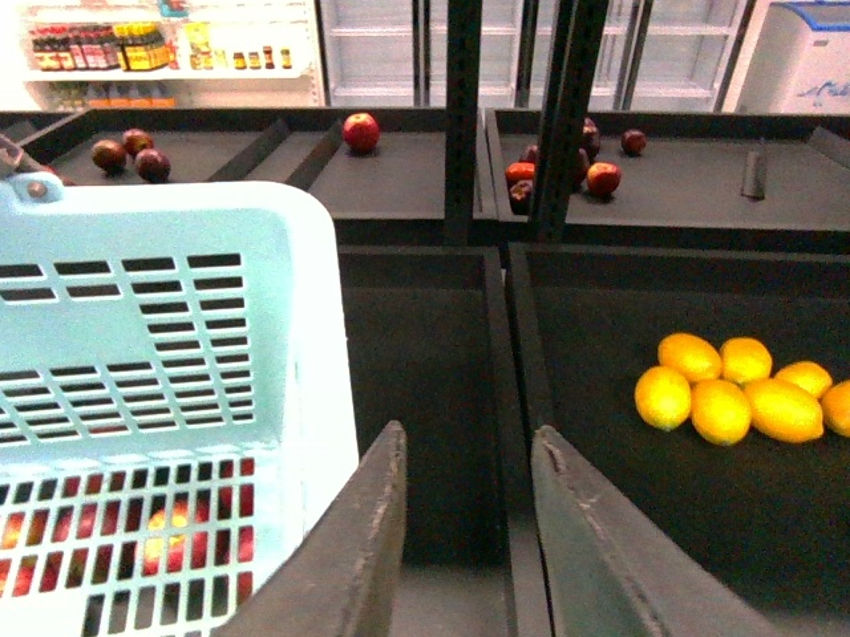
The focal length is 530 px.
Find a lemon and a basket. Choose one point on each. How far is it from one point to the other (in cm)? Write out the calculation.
Lemon: pixel (662, 390), depth ~ 64.4 cm
Basket: pixel (178, 437), depth ~ 36.2 cm
Offset across the image ~ 45.9 cm
Depth offset = 64.4 - 36.2 = 28.2 cm
Total distance = sqrt(offset across the image**2 + depth offset**2) = sqrt(45.9**2 + 28.2**2) = 53.9 cm
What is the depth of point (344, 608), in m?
0.059
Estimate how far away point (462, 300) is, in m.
0.875
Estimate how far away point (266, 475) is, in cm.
36.4
